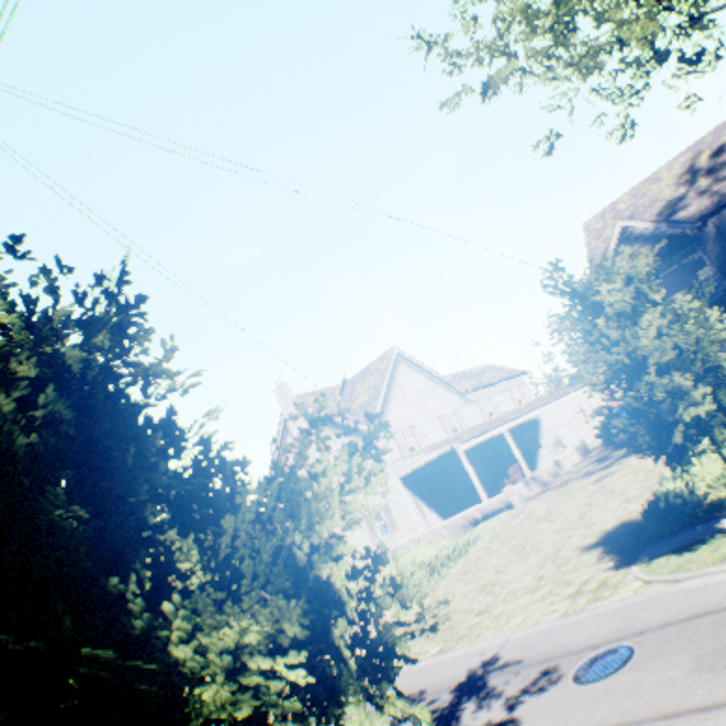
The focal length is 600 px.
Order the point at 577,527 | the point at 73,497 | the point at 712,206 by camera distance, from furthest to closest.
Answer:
the point at 712,206
the point at 577,527
the point at 73,497

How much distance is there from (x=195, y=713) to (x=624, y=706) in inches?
294

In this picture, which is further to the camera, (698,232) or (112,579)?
(698,232)

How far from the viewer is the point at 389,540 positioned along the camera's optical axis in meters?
35.4

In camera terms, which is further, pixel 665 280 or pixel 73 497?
pixel 665 280

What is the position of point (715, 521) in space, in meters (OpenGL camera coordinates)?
(8.07, -3.59, -13.26)

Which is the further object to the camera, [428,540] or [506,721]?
[428,540]

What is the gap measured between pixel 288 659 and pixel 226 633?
375 millimetres

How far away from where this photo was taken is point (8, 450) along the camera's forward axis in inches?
138

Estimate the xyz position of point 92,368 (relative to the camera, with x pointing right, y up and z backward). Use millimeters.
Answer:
(-1878, -20, -4388)

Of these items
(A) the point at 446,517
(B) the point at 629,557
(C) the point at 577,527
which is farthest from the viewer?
(A) the point at 446,517

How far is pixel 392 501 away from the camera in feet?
114

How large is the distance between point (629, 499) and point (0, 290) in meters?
19.6

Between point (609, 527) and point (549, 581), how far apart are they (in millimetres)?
2735

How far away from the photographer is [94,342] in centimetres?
380

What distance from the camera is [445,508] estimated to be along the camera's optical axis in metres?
35.9

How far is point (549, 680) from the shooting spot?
10355mm

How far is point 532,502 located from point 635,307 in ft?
58.1

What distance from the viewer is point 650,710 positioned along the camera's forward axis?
7.74 meters

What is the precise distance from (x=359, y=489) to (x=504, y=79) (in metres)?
16.9

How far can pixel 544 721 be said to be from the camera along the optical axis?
9.07 meters

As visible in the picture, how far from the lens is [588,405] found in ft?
146

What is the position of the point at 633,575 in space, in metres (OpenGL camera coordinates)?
(5.91, -4.59, -12.87)
